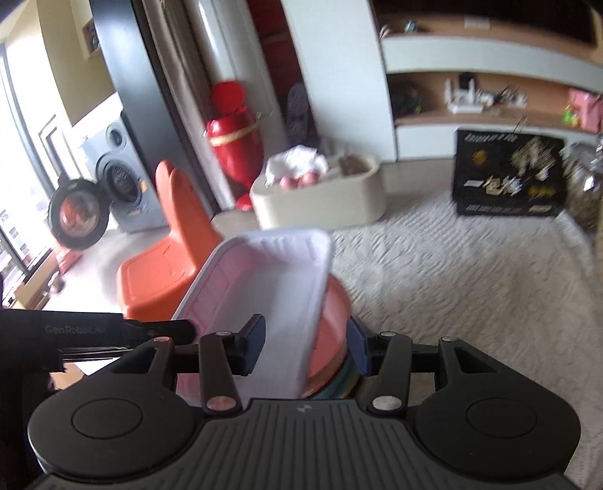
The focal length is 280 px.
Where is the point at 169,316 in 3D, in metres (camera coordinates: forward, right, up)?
(0.690, -0.369, -0.168)

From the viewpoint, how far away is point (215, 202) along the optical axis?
1.62m

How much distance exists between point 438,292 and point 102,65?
6.740 feet

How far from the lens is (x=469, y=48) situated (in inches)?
40.98

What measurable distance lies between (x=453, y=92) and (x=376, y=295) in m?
1.82

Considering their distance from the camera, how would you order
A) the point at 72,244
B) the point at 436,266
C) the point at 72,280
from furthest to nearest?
the point at 72,280 > the point at 72,244 > the point at 436,266

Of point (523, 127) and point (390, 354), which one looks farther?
point (523, 127)

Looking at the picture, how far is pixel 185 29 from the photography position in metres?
1.06

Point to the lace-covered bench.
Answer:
[452,271]

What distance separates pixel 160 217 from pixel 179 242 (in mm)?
1008

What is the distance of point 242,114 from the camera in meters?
1.24

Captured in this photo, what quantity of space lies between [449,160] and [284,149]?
40.67 inches

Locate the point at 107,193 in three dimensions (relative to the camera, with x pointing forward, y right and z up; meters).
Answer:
(1.645, -1.433, 0.443)

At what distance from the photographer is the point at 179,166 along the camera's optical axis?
1433 millimetres

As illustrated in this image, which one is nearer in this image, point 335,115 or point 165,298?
point 165,298

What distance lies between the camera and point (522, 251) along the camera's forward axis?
1.177 feet

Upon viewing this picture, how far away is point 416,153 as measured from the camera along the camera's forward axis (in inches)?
61.71

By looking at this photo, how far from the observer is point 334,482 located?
1.36 inches
